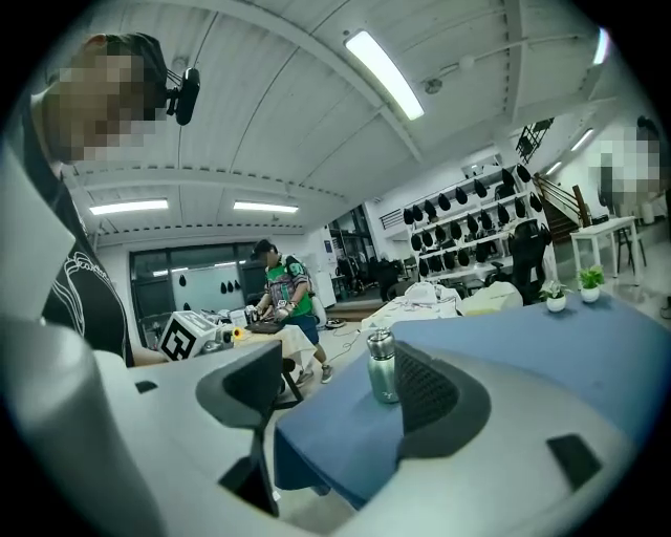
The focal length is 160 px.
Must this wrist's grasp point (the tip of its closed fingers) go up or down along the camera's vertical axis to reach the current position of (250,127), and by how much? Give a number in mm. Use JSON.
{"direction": "up", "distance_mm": 1565}

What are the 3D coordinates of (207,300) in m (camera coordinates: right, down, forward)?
(-2.899, 0.802, 2.991)

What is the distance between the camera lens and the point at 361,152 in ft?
7.157

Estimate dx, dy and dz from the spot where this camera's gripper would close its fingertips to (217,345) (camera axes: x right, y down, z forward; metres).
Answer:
(-0.166, 0.066, 0.081)

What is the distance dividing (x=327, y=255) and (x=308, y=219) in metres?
1.462

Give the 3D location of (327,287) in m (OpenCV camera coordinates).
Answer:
(-0.196, 0.656, 4.553)

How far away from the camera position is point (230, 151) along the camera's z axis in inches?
58.39

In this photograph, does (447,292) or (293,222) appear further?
(293,222)

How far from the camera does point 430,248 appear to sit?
85.41 inches

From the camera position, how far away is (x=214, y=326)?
216 millimetres

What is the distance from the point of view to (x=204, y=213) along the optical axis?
8.152 feet

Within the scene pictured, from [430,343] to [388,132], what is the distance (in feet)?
8.538

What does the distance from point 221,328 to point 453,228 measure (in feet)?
8.221

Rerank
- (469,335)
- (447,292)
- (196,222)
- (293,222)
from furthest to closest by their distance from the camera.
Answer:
1. (293,222)
2. (196,222)
3. (447,292)
4. (469,335)

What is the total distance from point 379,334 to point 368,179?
3.432m

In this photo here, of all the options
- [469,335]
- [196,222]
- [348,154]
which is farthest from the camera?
[196,222]

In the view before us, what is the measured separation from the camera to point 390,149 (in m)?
2.186

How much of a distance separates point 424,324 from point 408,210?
2.192 meters

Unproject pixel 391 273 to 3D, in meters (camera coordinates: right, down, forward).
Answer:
(1.079, 0.149, 2.881)

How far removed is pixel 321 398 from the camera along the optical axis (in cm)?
30.5

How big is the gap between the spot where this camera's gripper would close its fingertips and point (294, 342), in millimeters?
1165

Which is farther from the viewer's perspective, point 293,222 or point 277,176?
point 293,222

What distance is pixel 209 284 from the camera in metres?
3.095

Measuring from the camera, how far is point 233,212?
284.3 centimetres

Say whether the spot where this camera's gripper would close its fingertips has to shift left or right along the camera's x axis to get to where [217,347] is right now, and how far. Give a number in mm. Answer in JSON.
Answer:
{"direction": "left", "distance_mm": 164}

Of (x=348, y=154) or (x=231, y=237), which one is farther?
(x=231, y=237)

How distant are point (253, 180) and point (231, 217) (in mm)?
1385
